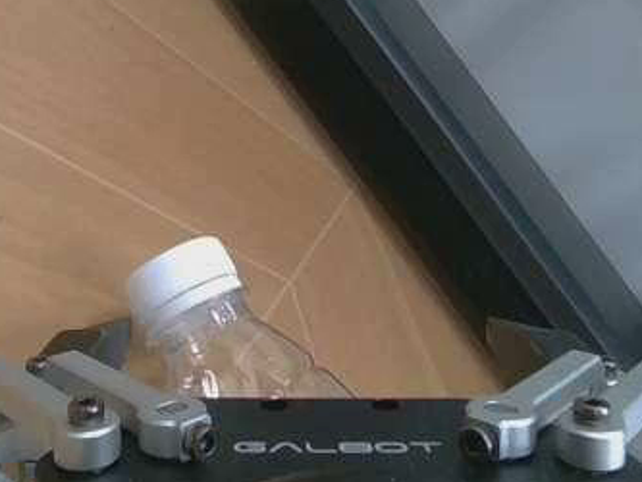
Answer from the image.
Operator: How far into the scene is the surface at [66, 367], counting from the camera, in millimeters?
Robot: Close to 144 mm.
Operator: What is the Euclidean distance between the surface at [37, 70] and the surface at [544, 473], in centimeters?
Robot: Close to 23 cm.
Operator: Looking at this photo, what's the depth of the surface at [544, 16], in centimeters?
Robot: Approximately 87 cm.
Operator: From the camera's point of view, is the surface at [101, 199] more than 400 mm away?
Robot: no
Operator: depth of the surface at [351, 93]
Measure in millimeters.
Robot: About 707 mm.
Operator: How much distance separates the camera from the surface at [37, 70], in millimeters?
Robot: Its depth is about 275 mm.
